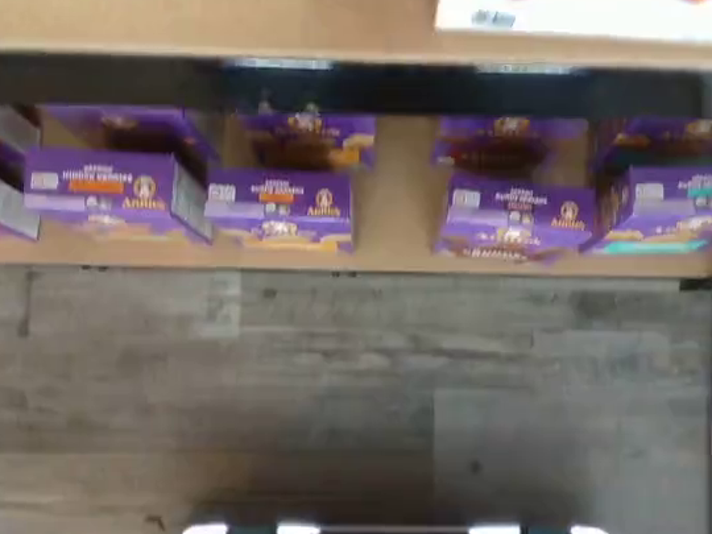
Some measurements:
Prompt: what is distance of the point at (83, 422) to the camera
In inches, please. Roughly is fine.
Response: 39 inches

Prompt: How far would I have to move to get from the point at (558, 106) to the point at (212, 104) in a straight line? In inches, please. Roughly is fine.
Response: 6 inches

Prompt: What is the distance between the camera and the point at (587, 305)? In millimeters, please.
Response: 999 millimeters

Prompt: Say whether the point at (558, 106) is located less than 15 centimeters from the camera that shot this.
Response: no

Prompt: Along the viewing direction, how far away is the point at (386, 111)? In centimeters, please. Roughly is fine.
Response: 36 centimeters

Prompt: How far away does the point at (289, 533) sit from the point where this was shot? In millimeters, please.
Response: 673 millimeters

